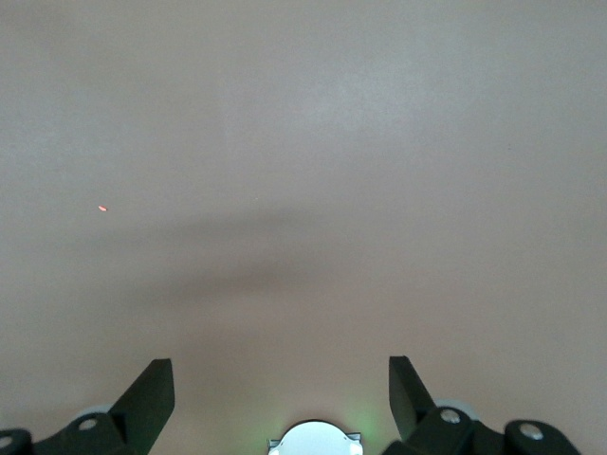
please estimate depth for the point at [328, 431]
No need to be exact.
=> 71 centimetres
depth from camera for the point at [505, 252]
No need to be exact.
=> 64 centimetres
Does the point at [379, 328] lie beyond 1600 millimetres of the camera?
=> no
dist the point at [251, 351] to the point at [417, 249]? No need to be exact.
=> 36 centimetres
